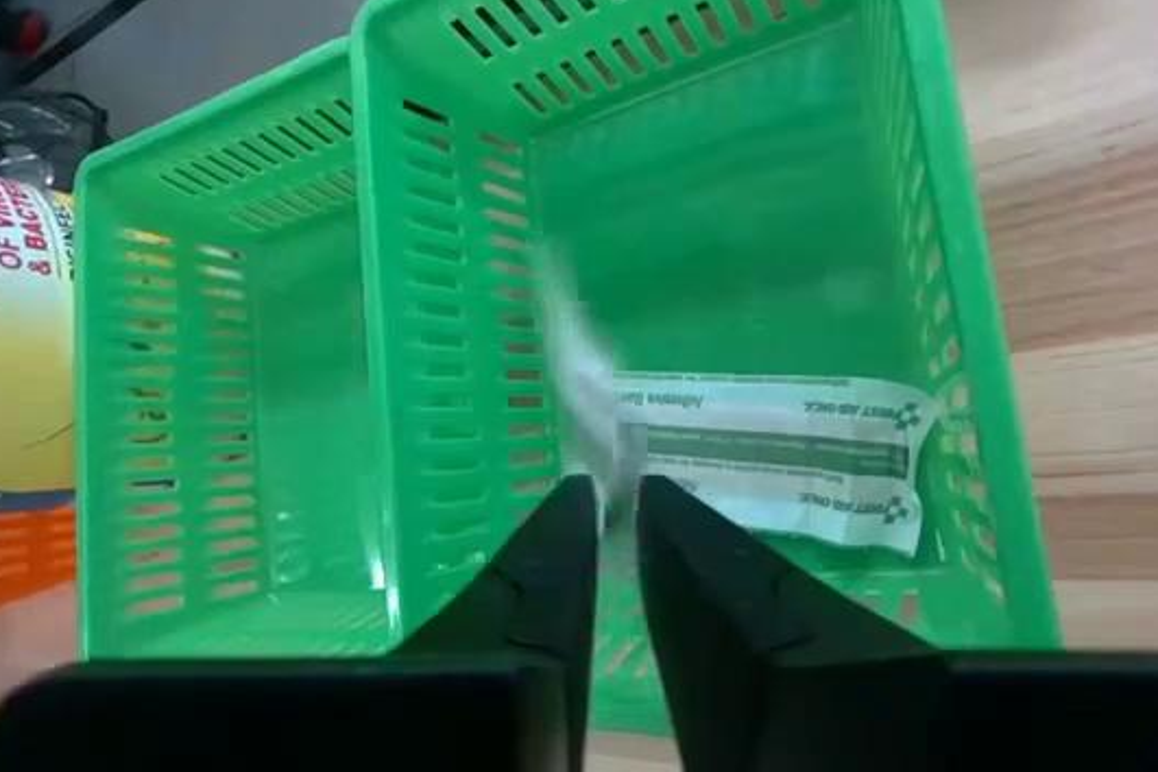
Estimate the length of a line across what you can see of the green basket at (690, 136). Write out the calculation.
Physical size ≈ 11.5 cm
Edges: (369, 317), (997, 317)
Size in the image = 997 − 369 = 628 px
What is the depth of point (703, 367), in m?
0.171
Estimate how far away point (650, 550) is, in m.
0.092
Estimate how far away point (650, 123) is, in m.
0.181
